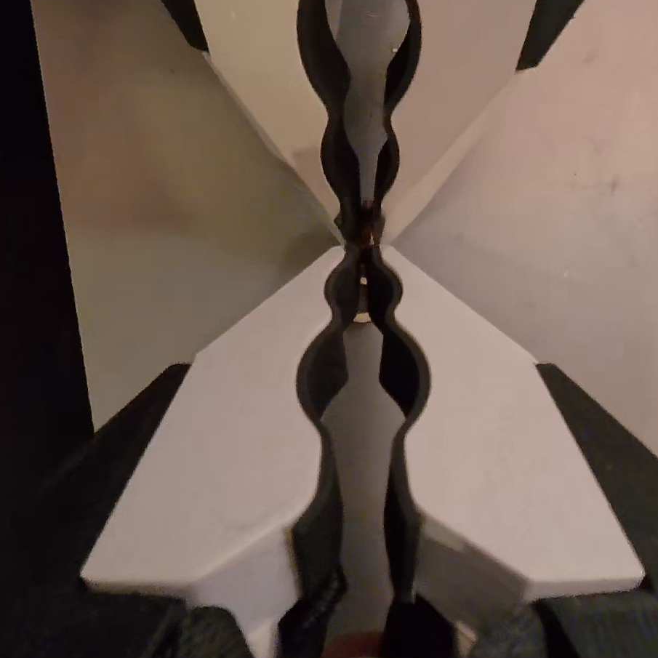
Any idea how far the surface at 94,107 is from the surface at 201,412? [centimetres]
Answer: ~12.8 cm.
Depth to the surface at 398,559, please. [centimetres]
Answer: ~13.4 cm.
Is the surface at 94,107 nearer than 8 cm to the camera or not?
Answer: No.
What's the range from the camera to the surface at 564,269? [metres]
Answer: ~0.158 m.
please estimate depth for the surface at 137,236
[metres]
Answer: ~0.169 m.
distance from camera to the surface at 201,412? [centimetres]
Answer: ~8.7 cm.
